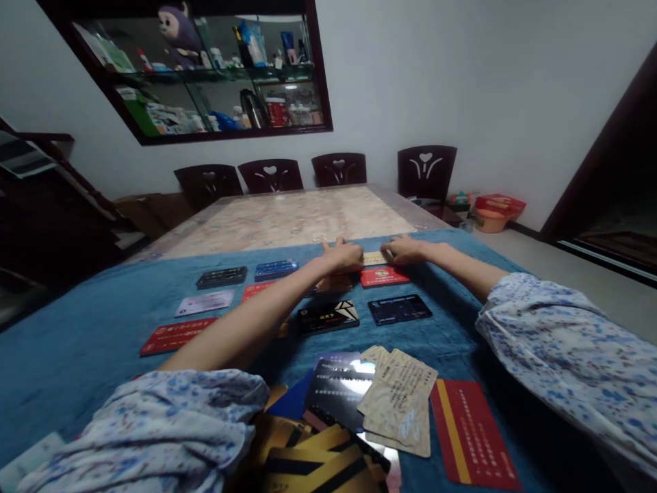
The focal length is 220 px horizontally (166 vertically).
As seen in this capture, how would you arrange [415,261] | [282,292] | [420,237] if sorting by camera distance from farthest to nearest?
[420,237], [415,261], [282,292]

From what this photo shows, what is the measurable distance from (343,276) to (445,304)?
0.601 ft

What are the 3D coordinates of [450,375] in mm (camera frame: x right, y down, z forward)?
(136, 191, 227)

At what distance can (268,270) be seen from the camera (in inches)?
18.07

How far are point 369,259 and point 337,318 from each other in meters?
0.192

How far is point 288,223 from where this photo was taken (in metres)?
0.770

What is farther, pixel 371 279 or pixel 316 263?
pixel 371 279

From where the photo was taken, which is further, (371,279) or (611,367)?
(371,279)

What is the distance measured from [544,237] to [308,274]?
2248 millimetres

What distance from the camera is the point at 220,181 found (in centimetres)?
170.4

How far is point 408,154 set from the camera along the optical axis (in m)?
1.534

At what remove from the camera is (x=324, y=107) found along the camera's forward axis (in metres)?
1.476

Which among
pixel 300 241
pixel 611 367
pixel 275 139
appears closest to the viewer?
pixel 611 367

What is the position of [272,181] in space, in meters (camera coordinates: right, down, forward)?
(-0.420, -0.656, 1.691)

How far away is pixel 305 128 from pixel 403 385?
6.292ft

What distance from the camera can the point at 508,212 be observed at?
1.710m

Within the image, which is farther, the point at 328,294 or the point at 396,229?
the point at 396,229

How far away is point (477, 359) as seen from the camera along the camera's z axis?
23.7cm

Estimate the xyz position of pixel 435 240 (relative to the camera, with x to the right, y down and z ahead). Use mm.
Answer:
(267, -19, 513)

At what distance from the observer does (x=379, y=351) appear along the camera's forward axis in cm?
26.1

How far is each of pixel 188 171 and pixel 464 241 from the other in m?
1.942

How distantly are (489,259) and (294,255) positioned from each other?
0.425 meters

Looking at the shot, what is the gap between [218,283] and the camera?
1.475 ft
